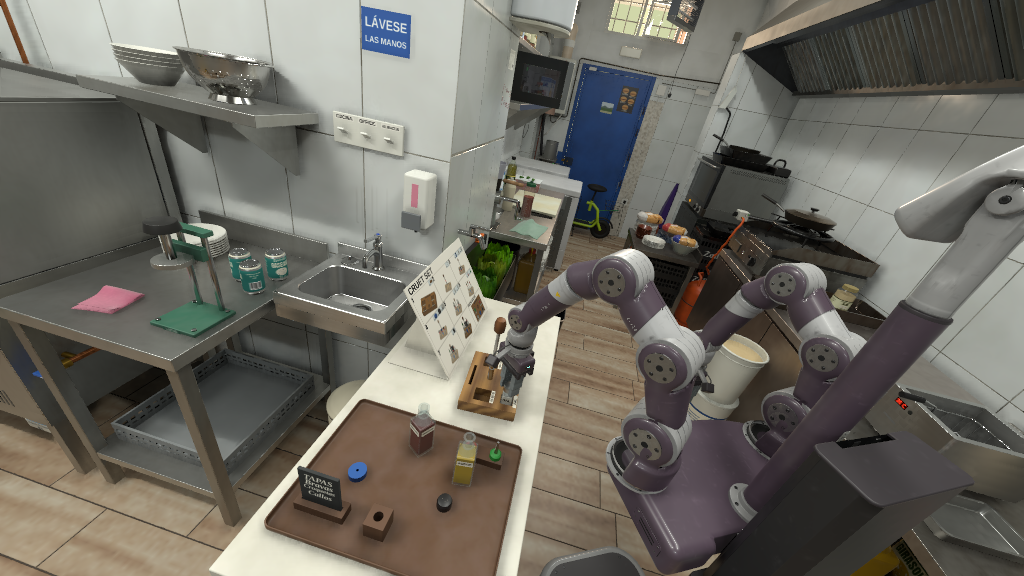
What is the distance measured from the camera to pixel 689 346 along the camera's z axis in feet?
1.94

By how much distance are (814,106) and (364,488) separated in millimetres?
4411

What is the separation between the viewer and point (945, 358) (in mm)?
1695

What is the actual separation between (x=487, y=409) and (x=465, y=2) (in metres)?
1.14

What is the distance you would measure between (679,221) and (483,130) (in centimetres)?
320.9

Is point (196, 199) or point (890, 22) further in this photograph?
point (890, 22)

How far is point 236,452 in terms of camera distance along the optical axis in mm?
1363

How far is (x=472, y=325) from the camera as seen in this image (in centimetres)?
125.2

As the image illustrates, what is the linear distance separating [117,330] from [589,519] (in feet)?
6.11

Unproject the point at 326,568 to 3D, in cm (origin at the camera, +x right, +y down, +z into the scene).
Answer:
(-31.9, 48.3, 61.9)

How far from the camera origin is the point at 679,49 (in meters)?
4.21

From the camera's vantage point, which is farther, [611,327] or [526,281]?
[611,327]

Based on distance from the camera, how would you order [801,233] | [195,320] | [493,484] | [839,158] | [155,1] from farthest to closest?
[839,158] → [801,233] → [155,1] → [195,320] → [493,484]

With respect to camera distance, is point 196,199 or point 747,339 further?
point 747,339

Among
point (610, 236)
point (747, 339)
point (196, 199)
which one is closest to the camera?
point (196, 199)

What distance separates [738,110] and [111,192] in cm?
464.5

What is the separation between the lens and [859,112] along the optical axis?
2658mm

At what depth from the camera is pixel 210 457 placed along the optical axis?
3.896 ft

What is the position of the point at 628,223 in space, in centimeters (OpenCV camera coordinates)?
(169.5, -93.9, 523.0)

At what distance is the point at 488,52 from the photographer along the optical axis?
52.08 inches

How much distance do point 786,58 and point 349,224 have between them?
4122mm

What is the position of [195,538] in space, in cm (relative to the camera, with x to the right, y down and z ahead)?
(-117.5, 93.0, 133.5)

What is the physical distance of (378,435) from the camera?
0.85 m
